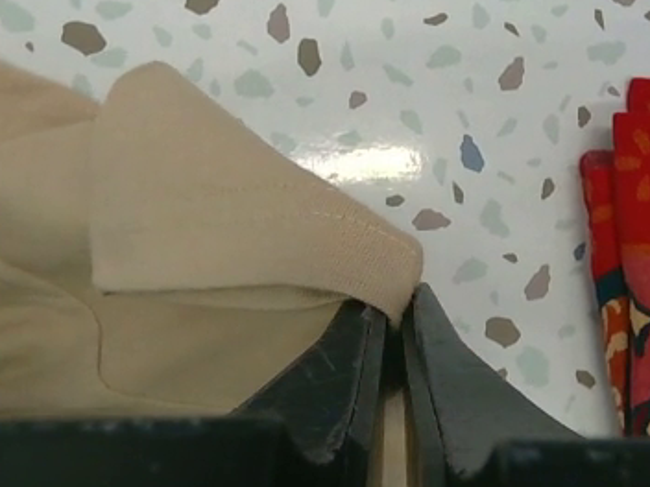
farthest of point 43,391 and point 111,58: Point 111,58
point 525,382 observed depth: 399 millimetres
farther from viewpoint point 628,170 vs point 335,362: Point 628,170
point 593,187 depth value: 387 millimetres
